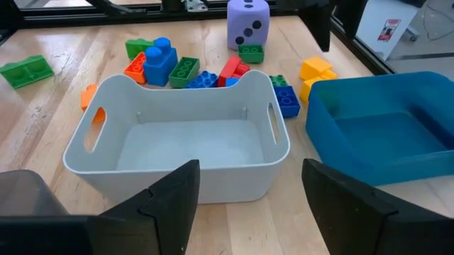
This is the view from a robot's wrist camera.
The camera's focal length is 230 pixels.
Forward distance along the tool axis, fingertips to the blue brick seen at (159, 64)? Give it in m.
0.281 m in the pointing direction.
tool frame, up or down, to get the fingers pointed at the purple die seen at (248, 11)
It's up.
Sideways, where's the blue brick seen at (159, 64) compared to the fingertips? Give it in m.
It comes to 0.120 m to the left.
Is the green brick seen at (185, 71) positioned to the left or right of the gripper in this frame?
Left for the green brick seen at (185, 71).
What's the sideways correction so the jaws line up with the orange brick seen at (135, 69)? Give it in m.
Looks like 0.166 m to the left.
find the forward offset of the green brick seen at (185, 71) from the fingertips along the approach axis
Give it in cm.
29.4 cm or so.
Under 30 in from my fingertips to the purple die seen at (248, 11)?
yep
